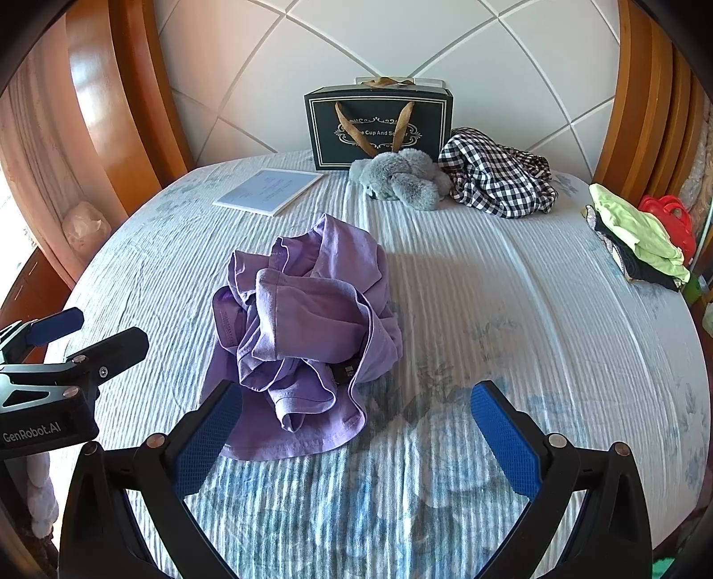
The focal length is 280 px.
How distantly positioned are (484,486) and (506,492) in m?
0.025

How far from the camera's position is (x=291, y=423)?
22.9 cm

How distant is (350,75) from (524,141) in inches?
23.33

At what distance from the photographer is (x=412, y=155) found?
0.411 m

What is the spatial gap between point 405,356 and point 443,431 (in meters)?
0.089

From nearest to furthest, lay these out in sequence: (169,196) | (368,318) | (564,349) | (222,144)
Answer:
(368,318) → (564,349) → (169,196) → (222,144)

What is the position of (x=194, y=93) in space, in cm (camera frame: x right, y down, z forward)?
(-55.7, -72.5, 62.2)

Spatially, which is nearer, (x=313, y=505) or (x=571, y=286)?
(x=313, y=505)

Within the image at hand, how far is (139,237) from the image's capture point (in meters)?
0.497

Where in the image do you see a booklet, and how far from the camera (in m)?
(269, 189), 0.520 m

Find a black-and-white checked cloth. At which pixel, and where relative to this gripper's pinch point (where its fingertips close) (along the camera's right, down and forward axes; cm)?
(499, 174), offset (26.3, -27.0, 28.2)

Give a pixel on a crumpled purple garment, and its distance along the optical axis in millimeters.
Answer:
(303, 321), 209 millimeters

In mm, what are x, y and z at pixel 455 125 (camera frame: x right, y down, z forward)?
(315, -550, 686)

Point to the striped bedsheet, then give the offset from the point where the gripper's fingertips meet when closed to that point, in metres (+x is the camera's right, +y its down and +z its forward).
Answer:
(512, 311), offset (0.196, -0.025, 0.173)

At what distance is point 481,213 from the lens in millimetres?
429

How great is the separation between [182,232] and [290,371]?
446 mm

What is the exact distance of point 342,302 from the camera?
240 millimetres

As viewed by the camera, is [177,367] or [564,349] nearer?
[564,349]

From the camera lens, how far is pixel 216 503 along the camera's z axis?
0.629ft

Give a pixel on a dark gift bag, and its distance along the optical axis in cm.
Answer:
[379,128], 45.4 cm

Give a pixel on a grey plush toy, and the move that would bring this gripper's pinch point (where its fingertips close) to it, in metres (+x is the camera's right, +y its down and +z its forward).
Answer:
(400, 178), offset (0.075, -0.239, 0.285)

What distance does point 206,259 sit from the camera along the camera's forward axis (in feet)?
1.334

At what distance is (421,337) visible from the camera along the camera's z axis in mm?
293
